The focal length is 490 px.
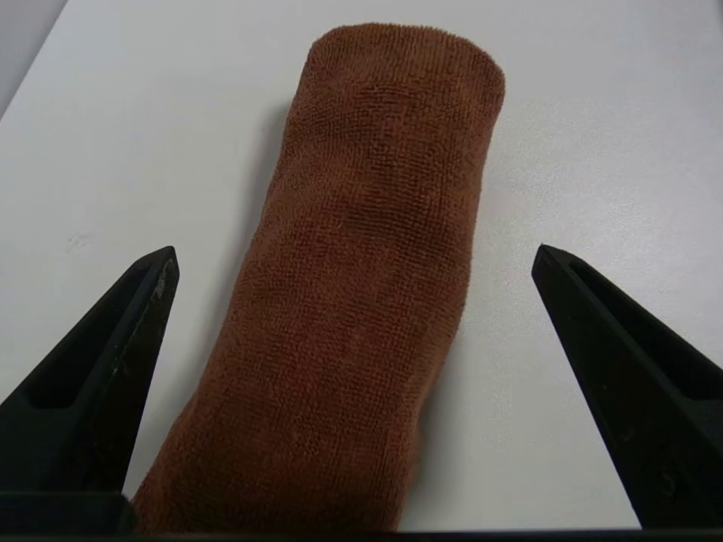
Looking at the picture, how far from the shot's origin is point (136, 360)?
0.290 ft

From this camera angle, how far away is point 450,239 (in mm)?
122

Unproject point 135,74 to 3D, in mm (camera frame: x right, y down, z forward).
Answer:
(-90, -79, 184)

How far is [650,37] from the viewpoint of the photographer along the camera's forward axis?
0.185 metres

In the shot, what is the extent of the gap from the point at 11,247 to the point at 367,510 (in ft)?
0.540

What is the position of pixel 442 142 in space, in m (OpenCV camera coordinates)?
(0.020, -0.032, 0.122)

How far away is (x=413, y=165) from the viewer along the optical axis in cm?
12.0

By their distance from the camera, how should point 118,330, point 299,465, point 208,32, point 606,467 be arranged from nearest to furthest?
1. point 118,330
2. point 299,465
3. point 606,467
4. point 208,32

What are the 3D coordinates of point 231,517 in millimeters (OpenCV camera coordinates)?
(-30, 57, 109)

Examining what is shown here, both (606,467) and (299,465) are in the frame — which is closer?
(299,465)

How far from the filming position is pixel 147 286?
99mm

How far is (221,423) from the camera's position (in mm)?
114

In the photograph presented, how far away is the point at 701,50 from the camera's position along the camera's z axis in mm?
184

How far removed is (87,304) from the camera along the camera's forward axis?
6.81 inches

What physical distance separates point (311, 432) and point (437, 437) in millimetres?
69

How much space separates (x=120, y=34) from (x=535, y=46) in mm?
162

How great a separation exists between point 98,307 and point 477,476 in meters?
0.131

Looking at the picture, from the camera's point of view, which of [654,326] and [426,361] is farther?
[426,361]

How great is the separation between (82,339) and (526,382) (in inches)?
5.44

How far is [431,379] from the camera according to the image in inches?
5.15

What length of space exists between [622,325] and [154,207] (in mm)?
155

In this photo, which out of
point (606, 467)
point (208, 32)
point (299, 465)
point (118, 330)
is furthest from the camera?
point (208, 32)

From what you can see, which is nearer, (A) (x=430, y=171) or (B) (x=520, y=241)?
(A) (x=430, y=171)
